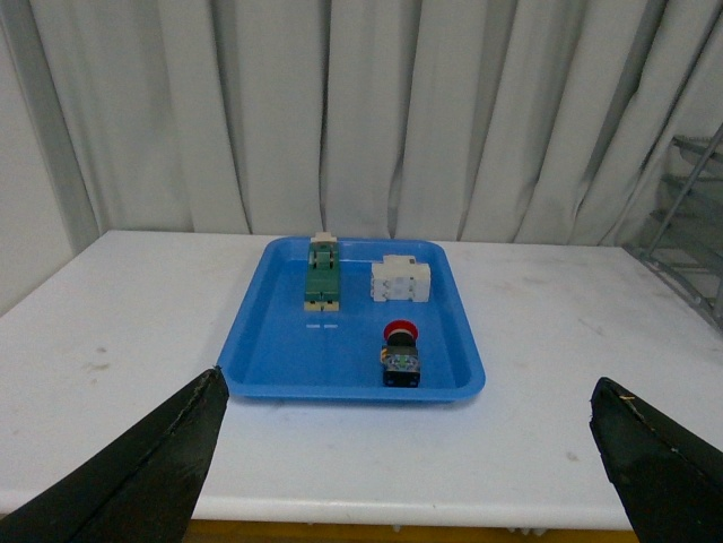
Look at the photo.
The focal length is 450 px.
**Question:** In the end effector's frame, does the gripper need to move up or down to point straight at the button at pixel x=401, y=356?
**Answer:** down

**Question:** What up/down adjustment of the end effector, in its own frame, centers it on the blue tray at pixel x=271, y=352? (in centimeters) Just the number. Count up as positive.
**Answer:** -25.0

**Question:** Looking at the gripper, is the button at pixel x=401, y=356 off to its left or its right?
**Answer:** right

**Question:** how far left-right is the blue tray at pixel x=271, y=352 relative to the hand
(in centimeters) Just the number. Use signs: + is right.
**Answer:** -10.7

